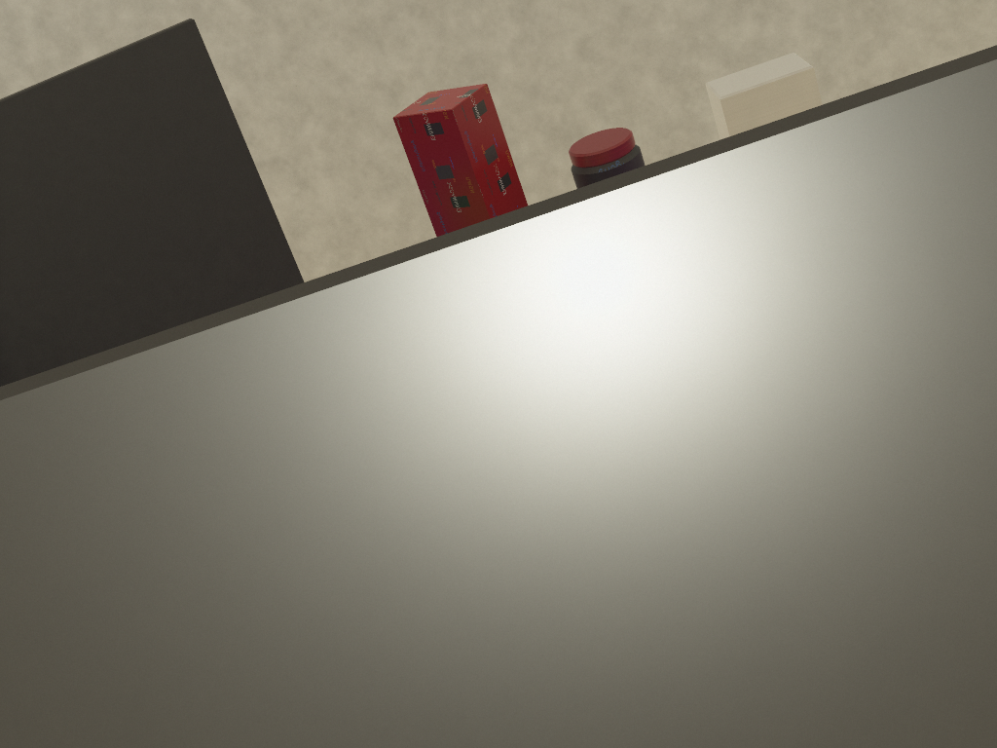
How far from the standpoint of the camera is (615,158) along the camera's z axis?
1.40m

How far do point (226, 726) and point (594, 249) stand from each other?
1.128ft

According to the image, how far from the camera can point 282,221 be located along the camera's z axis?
3831mm

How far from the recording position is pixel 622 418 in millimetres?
743

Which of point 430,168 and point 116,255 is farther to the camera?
point 430,168

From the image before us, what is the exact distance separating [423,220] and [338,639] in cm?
304.7

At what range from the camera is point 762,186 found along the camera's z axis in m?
0.70

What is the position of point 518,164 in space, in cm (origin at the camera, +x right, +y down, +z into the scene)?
(5.2, -54.2, 367.0)

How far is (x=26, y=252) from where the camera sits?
0.97m

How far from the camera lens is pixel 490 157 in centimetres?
140.2

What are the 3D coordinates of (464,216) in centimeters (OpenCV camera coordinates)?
(-3.4, -15.7, 141.8)

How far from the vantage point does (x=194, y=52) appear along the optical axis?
99.5cm

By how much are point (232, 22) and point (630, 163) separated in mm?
2415

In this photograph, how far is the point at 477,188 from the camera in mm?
1390

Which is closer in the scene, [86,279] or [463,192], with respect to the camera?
[86,279]

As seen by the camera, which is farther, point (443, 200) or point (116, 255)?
point (443, 200)

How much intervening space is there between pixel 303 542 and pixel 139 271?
341 millimetres
